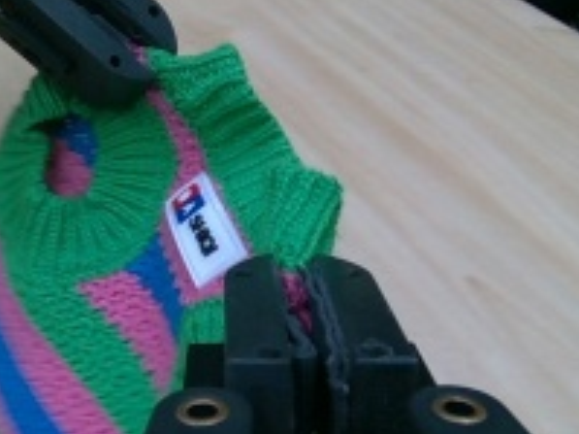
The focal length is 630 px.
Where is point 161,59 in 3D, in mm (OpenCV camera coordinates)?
(-35, -43, 174)

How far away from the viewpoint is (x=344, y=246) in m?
0.248

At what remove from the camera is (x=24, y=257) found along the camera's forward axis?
0.205 metres

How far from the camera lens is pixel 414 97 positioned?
31.9 cm

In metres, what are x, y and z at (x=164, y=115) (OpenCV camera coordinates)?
(-0.035, -0.028, 0.177)

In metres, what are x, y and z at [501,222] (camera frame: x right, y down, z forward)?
(0.086, 0.003, 0.264)

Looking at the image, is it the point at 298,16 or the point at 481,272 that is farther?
the point at 298,16

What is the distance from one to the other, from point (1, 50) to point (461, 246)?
0.245 meters

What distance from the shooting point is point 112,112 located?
185 millimetres

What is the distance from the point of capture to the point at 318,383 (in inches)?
3.30

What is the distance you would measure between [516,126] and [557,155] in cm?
2.4

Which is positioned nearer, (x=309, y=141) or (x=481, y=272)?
(x=481, y=272)

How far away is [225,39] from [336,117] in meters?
0.083

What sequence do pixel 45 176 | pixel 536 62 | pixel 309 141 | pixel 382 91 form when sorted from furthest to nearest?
pixel 536 62
pixel 382 91
pixel 309 141
pixel 45 176

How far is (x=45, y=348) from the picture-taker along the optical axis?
18.8 cm

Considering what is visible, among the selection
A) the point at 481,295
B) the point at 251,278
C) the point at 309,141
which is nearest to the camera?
the point at 251,278

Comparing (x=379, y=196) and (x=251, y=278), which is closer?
(x=251, y=278)

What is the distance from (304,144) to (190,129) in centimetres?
12.0

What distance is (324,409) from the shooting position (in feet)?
0.264

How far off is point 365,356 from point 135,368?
11.5 cm

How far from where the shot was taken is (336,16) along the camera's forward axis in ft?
1.201

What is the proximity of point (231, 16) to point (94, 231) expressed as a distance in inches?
8.06

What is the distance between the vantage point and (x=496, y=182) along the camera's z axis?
0.281m
